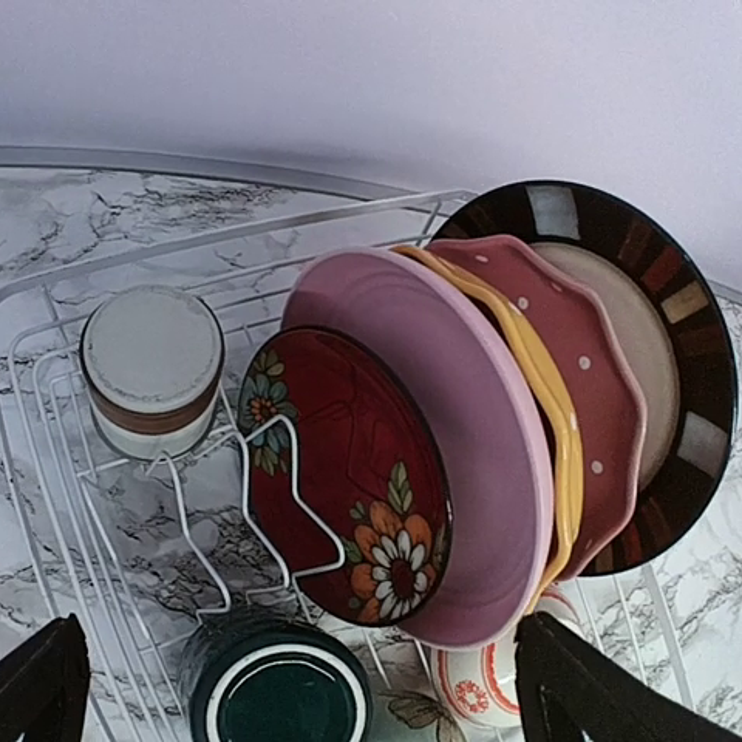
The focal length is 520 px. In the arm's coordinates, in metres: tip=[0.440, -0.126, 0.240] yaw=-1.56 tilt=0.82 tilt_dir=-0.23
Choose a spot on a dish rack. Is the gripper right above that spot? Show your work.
Dish rack: at (64, 475)
Where the gripper would land: (220, 605)
Offset right in the image: about -0.098 m
Offset up in the image: about 0.074 m
Image right, in the arm's axes = (cos(yaw), sin(yaw)) = (cos(-1.56), sin(-1.56)) = (0.011, -1.000)
Image up, in the arm's axes = (-sin(yaw), cos(yaw)) = (1.000, 0.011)
Move = offset right * image right + offset up * image up = -0.098 * (0.011, -1.000) + 0.074 * (1.000, 0.011) = (0.073, 0.099) m
Goal = tip + move = (0.440, -0.126) + (0.073, 0.099) = (0.513, -0.027) m
Length of the move = sqrt(0.073^2 + 0.099^2) = 0.123 m
Lined up (within 0.02 m)? 0.123 >= 0.02, so no
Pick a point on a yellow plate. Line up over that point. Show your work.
Yellow plate: at (530, 354)
Where the gripper would land: (220, 605)
Offset right in the image: about 0.093 m
Offset up in the image: about 0.086 m
Image right, in the arm's axes = (cos(yaw), sin(yaw)) = (cos(-1.56), sin(-1.56)) = (0.011, -1.000)
Image up, in the arm's axes = (-sin(yaw), cos(yaw)) = (1.000, 0.011)
Move = offset right * image right + offset up * image up = 0.093 * (0.011, -1.000) + 0.086 * (1.000, 0.011) = (0.087, -0.092) m
Goal = tip + move = (0.440, -0.126) + (0.087, -0.092) = (0.527, -0.218) m
Length of the move = sqrt(0.087^2 + (-0.092)^2) = 0.127 m
Lined up already (within 0.02 m)? 0.127 >= 0.02, so no
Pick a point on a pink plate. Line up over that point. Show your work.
Pink plate: at (376, 297)
Where the gripper would land: (220, 605)
Offset right in the image: about 0.051 m
Offset up in the image: about 0.124 m
Image right, in the arm's axes = (cos(yaw), sin(yaw)) = (cos(-1.56), sin(-1.56)) = (0.011, -1.000)
Image up, in the arm's axes = (-sin(yaw), cos(yaw)) = (1.000, 0.011)
Move = offset right * image right + offset up * image up = 0.051 * (0.011, -1.000) + 0.124 * (1.000, 0.011) = (0.125, -0.050) m
Goal = tip + move = (0.440, -0.126) + (0.125, -0.050) = (0.565, -0.176) m
Length of the move = sqrt(0.125^2 + (-0.050)^2) = 0.135 m
Lined up already (within 0.02 m)? 0.135 >= 0.02, so no
